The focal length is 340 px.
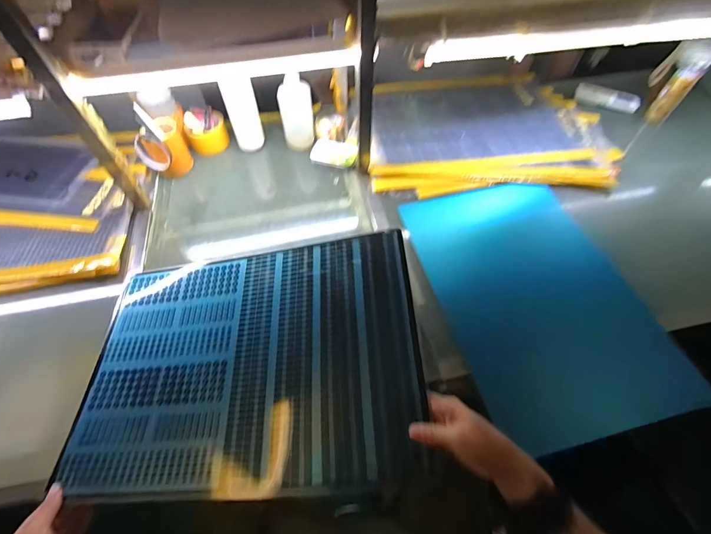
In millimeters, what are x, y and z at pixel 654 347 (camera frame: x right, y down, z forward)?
(478, 129, 565)

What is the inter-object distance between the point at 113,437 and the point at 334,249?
1.355 ft

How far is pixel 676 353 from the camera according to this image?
21.45 inches

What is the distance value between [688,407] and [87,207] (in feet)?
3.71

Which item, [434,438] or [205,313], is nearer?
[434,438]

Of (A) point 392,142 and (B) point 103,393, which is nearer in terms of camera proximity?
(B) point 103,393

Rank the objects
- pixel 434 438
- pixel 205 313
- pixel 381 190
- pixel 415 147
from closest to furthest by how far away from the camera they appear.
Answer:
1. pixel 434 438
2. pixel 205 313
3. pixel 381 190
4. pixel 415 147

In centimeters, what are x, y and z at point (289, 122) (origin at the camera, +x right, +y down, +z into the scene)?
(-15.9, -34.8, 81.5)

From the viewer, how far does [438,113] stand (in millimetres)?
946

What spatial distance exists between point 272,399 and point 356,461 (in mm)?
137

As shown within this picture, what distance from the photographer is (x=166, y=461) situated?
1.502ft

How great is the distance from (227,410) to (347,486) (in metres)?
0.19

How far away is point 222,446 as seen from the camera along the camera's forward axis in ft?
1.51

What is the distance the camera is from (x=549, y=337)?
74.4 cm

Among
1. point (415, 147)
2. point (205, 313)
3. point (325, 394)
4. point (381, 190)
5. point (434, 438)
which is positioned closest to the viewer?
point (434, 438)

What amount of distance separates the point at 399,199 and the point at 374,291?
33.8 centimetres

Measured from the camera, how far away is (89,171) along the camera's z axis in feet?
2.51

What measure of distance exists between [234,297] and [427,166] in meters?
0.51

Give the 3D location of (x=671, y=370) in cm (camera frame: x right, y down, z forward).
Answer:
(48.5, 15.8, 54.2)

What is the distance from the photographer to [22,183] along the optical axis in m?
0.76

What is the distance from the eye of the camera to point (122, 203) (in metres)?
0.72

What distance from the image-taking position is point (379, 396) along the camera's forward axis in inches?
17.74

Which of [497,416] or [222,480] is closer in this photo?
[222,480]
